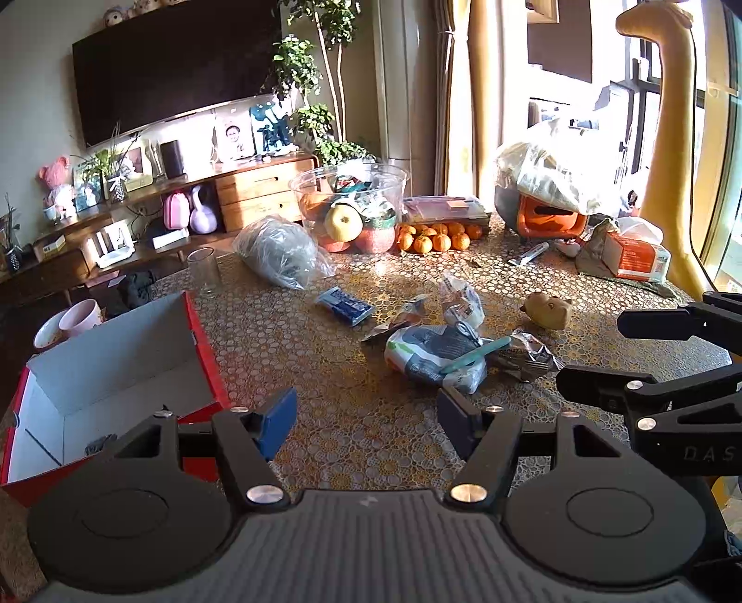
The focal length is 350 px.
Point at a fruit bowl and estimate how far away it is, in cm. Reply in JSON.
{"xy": [352, 208], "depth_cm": 60.9}
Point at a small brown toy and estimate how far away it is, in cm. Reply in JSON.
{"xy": [547, 311], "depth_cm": 43.8}
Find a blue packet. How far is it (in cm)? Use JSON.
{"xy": [344, 305], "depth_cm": 52.0}
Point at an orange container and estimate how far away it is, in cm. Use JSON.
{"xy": [547, 217], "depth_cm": 64.5}
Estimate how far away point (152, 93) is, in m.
1.302
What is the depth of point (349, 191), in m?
0.675
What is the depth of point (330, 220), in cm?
59.9
